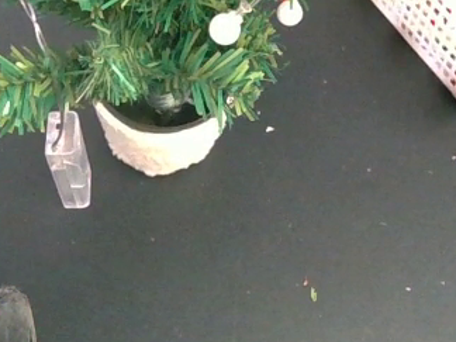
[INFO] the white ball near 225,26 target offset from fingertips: left: 15 millimeters, then up: 1 millimeter, then forward: 189 millimeters
